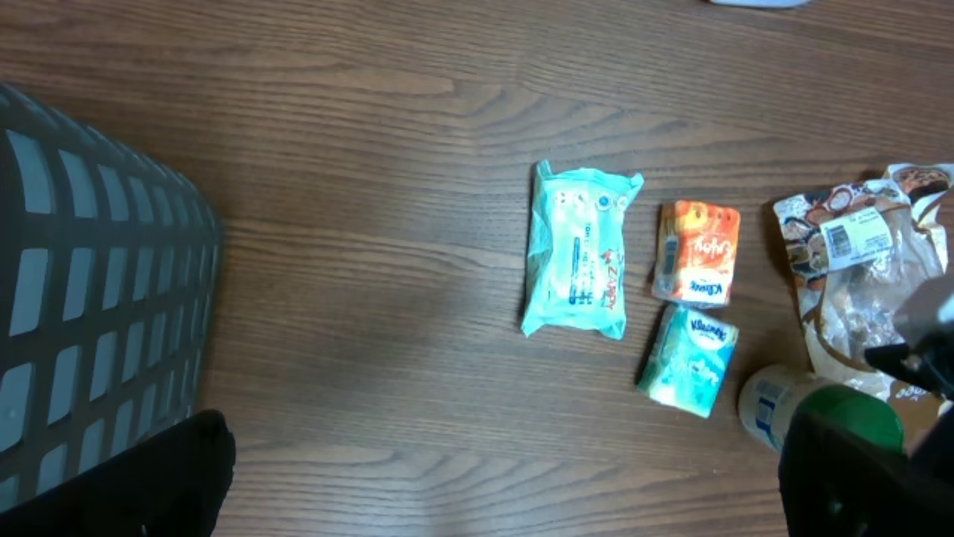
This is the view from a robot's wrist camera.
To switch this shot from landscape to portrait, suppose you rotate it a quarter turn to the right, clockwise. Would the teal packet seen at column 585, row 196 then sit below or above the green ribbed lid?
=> above
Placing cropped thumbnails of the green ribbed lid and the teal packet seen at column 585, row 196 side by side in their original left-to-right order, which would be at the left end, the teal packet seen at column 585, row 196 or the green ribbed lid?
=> the teal packet
